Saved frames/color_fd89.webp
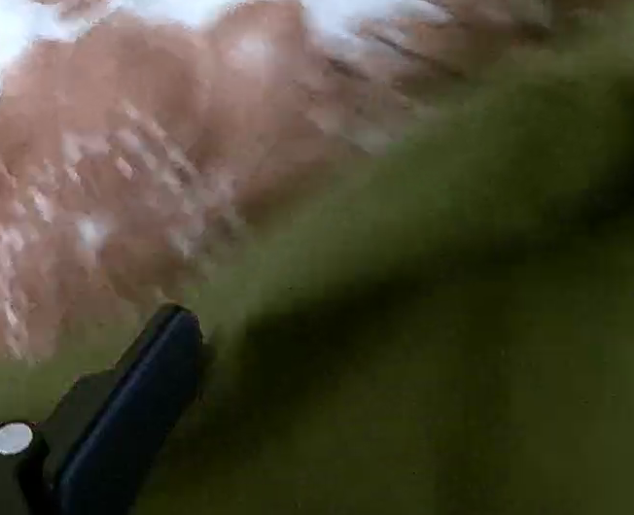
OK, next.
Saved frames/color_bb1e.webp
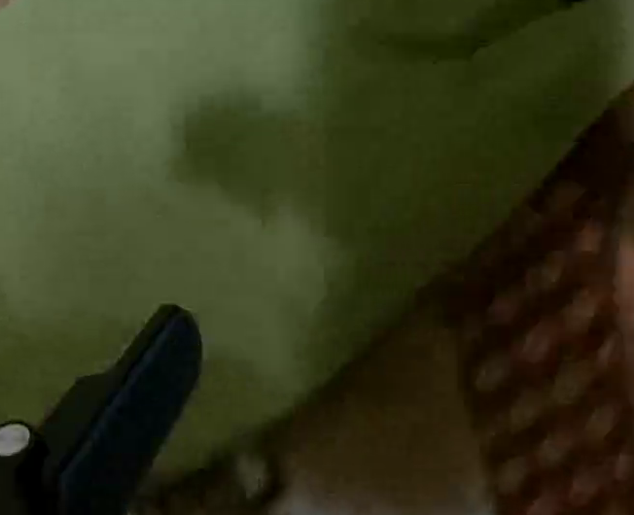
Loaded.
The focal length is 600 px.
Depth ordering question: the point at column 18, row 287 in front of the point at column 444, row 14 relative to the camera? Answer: no
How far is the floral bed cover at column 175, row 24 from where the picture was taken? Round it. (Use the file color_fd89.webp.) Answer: Around 9 in.
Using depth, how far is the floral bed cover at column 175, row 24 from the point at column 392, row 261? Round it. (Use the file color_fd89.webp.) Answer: Roughly 6 in in a straight line.
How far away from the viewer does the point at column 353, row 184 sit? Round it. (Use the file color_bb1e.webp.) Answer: Somewhere near 7 in.
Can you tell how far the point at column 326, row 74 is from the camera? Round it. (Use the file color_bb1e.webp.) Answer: Approximately 8 in.
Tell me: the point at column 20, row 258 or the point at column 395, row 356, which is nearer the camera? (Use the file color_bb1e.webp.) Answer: The point at column 395, row 356 is nearer.
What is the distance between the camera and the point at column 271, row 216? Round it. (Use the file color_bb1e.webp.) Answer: The camera is 8 in from the point at column 271, row 216.
